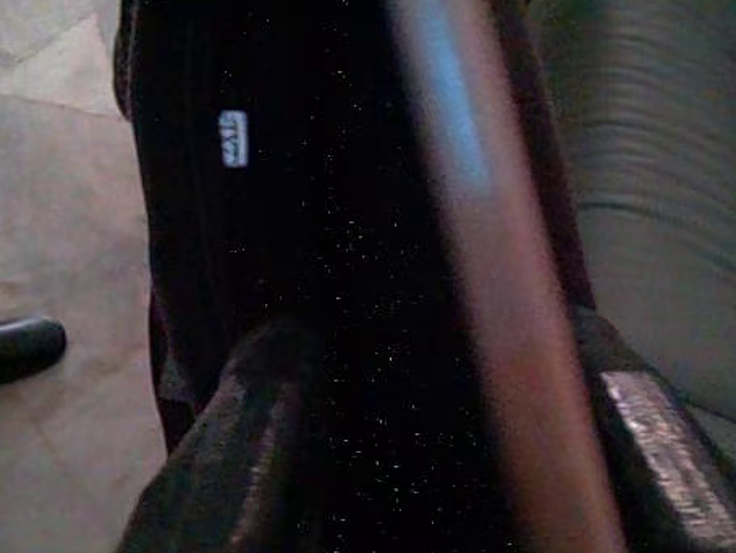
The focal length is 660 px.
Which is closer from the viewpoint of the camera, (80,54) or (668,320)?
(668,320)

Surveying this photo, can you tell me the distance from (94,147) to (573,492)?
2.866 ft

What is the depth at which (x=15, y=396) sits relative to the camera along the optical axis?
0.71 m

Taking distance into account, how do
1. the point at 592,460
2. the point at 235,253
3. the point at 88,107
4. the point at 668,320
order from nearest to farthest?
the point at 592,460 → the point at 235,253 → the point at 668,320 → the point at 88,107

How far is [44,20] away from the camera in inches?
34.35

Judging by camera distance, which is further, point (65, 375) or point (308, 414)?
point (65, 375)

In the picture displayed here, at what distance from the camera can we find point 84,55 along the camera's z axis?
871 millimetres

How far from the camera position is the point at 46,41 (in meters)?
0.86

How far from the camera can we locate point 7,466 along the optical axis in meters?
0.68

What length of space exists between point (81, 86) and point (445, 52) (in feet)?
2.97

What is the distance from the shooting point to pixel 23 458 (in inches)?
27.09

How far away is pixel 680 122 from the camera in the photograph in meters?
0.58

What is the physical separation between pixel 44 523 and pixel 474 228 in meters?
0.75

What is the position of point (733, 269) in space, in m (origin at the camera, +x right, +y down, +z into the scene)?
(0.310, -0.006, 0.545)

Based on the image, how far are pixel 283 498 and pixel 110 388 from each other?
29.26 inches

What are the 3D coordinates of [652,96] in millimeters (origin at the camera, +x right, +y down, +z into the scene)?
(255, -161, 580)

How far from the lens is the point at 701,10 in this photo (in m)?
0.63

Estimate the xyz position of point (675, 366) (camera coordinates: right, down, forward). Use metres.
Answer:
(0.232, 0.068, 0.483)

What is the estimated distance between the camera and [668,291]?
1.663 ft

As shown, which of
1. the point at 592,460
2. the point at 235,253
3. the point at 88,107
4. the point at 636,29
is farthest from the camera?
the point at 88,107

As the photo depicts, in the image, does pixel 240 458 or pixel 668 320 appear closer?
pixel 240 458

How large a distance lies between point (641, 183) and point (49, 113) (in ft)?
2.33

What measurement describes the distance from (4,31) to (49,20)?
0.06 m
